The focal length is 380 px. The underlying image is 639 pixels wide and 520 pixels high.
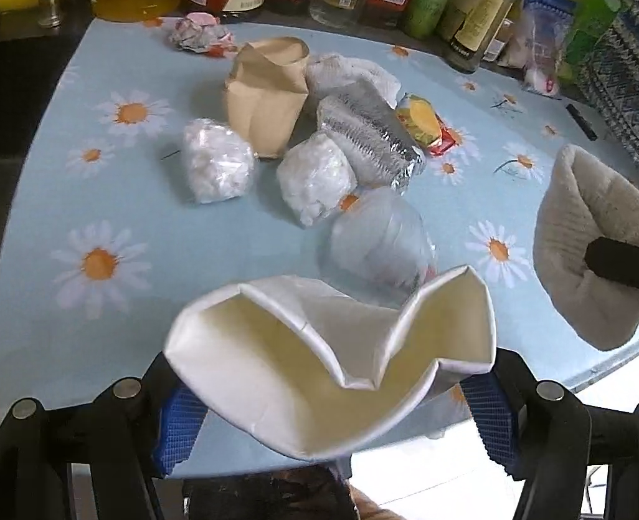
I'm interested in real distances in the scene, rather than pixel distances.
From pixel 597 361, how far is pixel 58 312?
42.1 cm

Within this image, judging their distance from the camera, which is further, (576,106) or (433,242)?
(576,106)

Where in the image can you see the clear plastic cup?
(380, 246)

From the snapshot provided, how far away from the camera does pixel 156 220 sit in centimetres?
23.4

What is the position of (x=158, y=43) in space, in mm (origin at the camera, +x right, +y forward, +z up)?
(-165, 316, 209)

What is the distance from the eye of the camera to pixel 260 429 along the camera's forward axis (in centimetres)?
7.5

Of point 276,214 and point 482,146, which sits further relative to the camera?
point 482,146

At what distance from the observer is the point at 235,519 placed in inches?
19.07

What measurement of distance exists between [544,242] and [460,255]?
0.118m

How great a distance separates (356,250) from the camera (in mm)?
255

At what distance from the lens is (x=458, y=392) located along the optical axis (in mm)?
235

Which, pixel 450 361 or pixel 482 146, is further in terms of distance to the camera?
pixel 482 146

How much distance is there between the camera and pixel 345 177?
0.838ft

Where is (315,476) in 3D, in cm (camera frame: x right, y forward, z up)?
(-1.0, 51.2, -32.5)

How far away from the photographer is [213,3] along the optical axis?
33.4 centimetres

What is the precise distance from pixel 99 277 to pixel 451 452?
119.0 cm

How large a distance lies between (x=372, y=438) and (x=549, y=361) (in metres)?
0.259

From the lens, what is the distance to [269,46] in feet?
0.810
